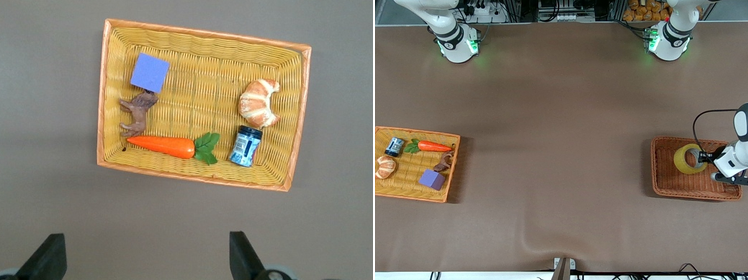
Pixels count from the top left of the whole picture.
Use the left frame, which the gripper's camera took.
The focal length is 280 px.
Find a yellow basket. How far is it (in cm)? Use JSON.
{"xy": [105, 98], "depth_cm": 53.9}
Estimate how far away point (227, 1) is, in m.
0.57
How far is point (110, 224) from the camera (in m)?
0.62
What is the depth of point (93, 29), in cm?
58.1
